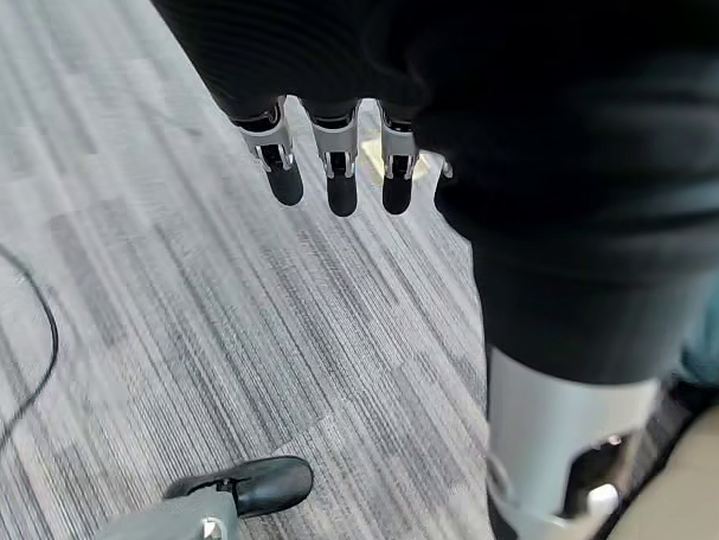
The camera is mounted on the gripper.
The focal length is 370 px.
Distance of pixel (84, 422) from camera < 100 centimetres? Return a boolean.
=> true
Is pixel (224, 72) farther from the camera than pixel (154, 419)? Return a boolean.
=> false
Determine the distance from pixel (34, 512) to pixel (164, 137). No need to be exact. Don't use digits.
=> sixty centimetres
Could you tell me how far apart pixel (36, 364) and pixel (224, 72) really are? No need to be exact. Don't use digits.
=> sixty-four centimetres
